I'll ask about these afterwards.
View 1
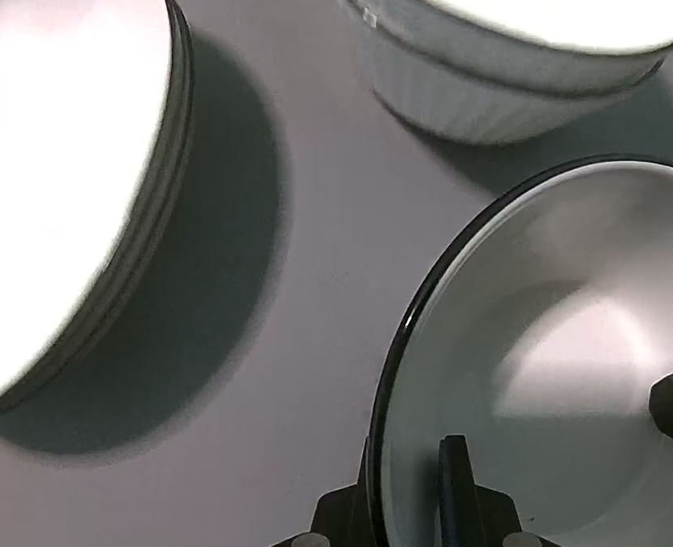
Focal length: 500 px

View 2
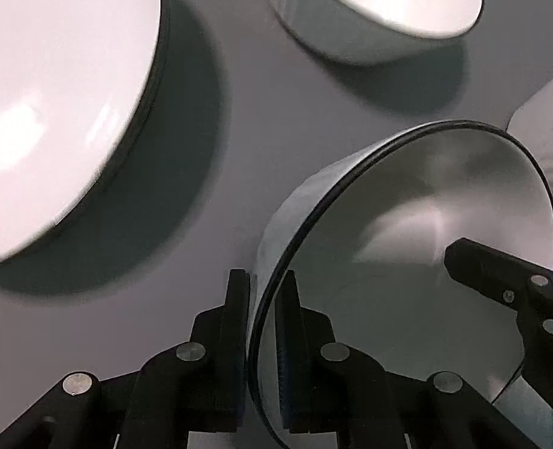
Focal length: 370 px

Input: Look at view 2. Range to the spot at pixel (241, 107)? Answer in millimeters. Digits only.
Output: 155
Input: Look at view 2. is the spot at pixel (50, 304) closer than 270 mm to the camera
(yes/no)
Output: yes
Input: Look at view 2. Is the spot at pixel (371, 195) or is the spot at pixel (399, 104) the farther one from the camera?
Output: spot at pixel (399, 104)
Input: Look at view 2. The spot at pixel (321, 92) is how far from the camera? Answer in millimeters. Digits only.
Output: 165
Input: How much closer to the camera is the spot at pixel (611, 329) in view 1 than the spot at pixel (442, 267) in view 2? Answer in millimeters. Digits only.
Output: 24
